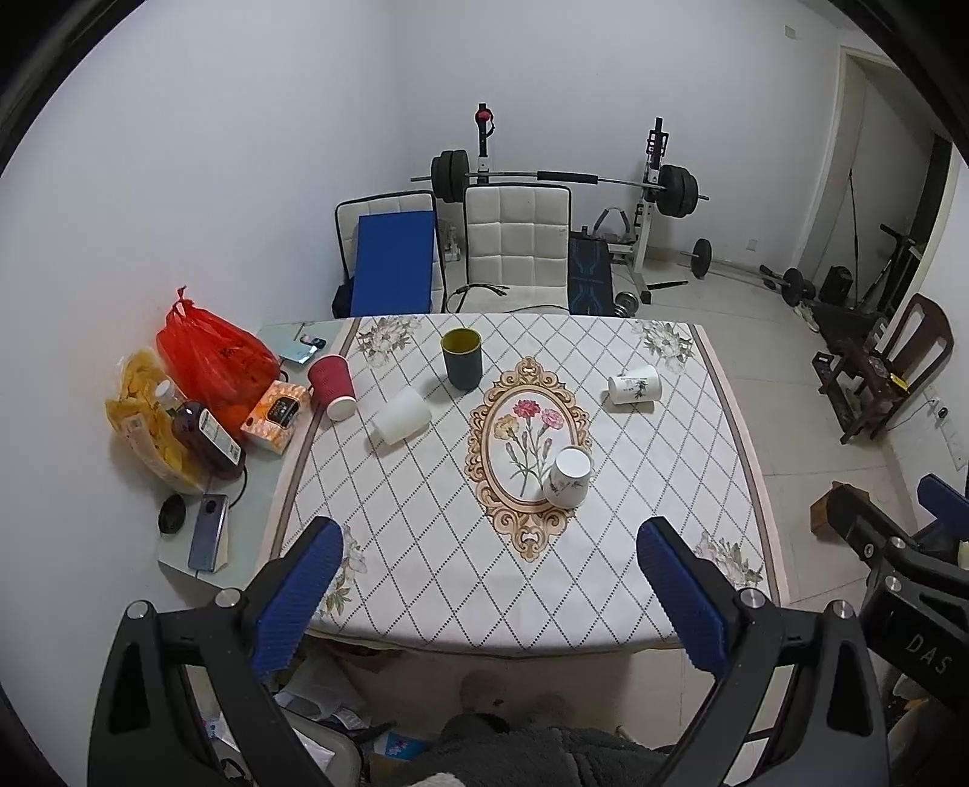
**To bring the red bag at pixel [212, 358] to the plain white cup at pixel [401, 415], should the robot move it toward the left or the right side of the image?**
Right.

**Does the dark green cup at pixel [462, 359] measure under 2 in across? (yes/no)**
No.

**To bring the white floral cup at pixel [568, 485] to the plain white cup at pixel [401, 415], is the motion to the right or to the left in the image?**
Left.

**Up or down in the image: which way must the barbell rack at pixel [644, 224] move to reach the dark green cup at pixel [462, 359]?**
Down.

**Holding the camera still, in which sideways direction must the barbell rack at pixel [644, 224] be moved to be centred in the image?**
Left.

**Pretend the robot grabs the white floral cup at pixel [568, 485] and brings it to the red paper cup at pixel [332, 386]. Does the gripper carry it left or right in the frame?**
Left.

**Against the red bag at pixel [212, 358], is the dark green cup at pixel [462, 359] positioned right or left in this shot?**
Right.

